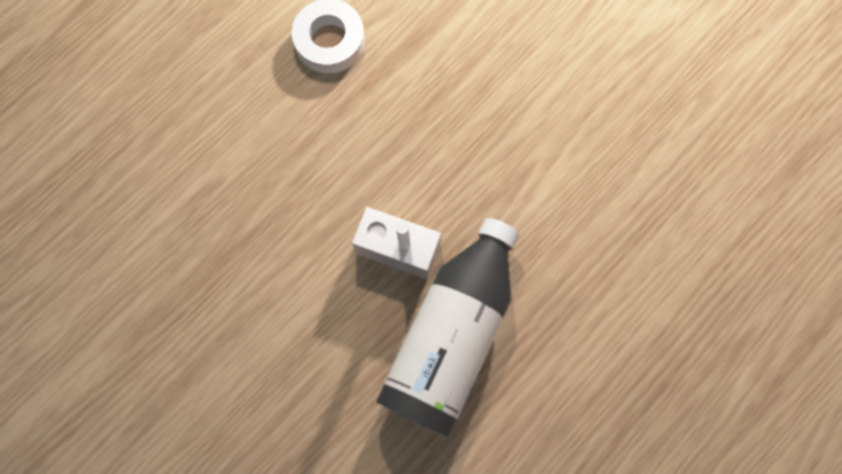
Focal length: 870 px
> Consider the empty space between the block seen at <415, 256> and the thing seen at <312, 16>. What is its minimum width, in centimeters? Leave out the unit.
13.5
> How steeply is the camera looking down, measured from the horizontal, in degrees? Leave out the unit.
76
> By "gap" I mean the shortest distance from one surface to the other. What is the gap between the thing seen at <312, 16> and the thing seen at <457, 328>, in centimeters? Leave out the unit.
18.4
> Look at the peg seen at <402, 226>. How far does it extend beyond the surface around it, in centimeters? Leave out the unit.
5.2
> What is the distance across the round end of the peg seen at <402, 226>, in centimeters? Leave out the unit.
1.0
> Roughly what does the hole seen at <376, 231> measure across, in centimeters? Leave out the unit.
1.6
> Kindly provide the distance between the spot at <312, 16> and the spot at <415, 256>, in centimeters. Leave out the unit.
23.3
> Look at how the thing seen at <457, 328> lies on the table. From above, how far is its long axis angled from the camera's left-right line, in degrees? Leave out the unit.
64
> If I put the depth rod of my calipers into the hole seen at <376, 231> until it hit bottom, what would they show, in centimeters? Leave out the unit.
0.4
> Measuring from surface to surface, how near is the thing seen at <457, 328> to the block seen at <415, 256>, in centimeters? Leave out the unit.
0.7
